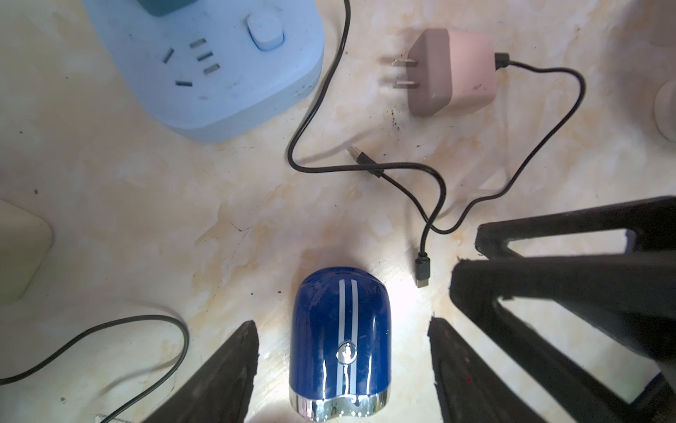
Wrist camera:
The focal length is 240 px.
Scanning the image column by column from right to left, which do you reach first, the blue socket block at x=204, y=62 or the pink adapter at x=453, y=71?
The pink adapter
Which side of the image, left or right, is nearer to the blue socket block at x=204, y=62?
Left
To keep the blue electric shaver at x=342, y=344 from colliding with the pink adapter at x=453, y=71, which sideways direction in the image should it not be moved, right or left?
Right
